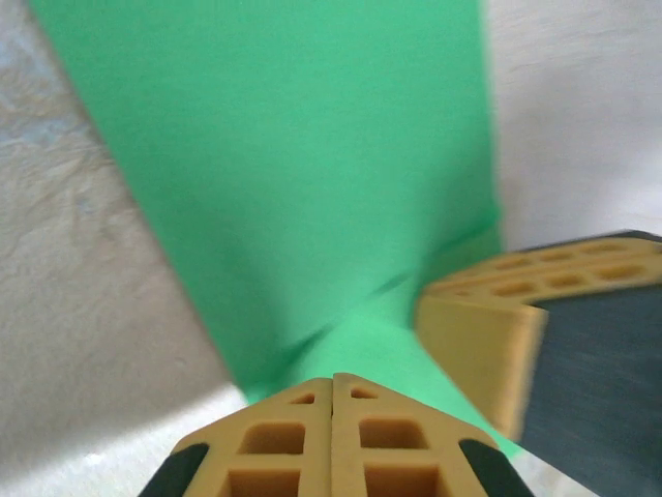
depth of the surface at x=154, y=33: 6.9 cm.
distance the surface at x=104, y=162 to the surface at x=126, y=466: 6.8 cm.
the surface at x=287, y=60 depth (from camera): 8.3 cm.
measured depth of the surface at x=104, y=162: 7.1 cm.
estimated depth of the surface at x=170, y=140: 7.6 cm.
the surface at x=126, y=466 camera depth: 9.0 cm.
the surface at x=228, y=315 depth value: 9.3 cm.
